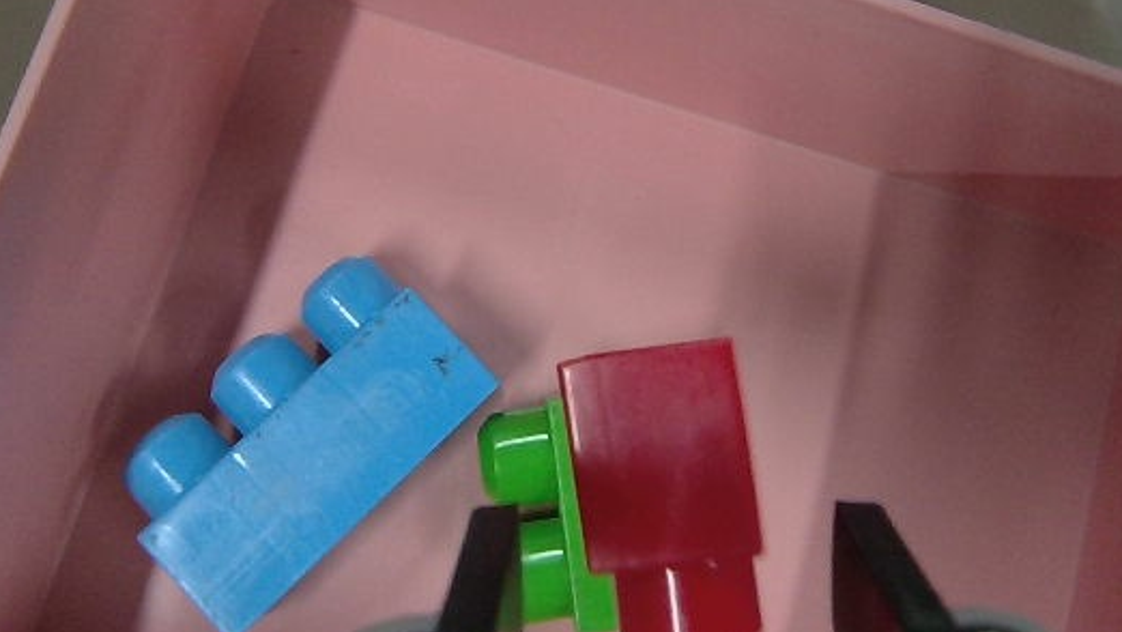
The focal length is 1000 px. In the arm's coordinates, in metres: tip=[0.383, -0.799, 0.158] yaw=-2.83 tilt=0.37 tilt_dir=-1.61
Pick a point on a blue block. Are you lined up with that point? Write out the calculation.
Blue block: at (246, 512)
Where the gripper would land: (623, 530)
Gap right in the image ≈ -0.092 m
Gap up in the image ≈ 0.002 m
Image right, in the arm's axes = (cos(yaw), sin(yaw)) = (cos(-2.83), sin(-2.83)) = (-0.952, -0.307)
Image up, in the arm's axes = (-sin(yaw), cos(yaw)) = (0.307, -0.952)
Move = gap right × image right + gap up × image up = -0.092 × (-0.952, -0.307) + 0.002 × (0.307, -0.952) = (0.088, 0.026) m
Goal = tip + move = (0.383, -0.799) + (0.088, 0.026) = (0.471, -0.773) m
Length of the move = √(0.088² + 0.026²) = 0.092 m
Lined up (within 0.02 m)? 0.092 ≥ 0.02, so no
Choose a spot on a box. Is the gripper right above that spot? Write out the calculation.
Box: at (987, 254)
Where the gripper would land: (623, 530)
Gap right in the image ≈ 0.138 m
Gap up in the image ≈ 0.077 m
Image right, in the arm's axes = (cos(yaw), sin(yaw)) = (cos(-2.83), sin(-2.83)) = (-0.952, -0.307)
Image up, in the arm's axes = (-sin(yaw), cos(yaw)) = (0.307, -0.952)
Move = gap right × image right + gap up × image up = 0.138 × (-0.952, -0.307) + 0.077 × (0.307, -0.952) = (-0.108, -0.116) m
Goal = tip + move = (0.383, -0.799) + (-0.108, -0.116) = (0.275, -0.915) m
Length of the move = √((-0.108)² + (-0.116)²) = 0.158 m
Lined up (within 0.02 m)? 0.158 ≥ 0.02, so no
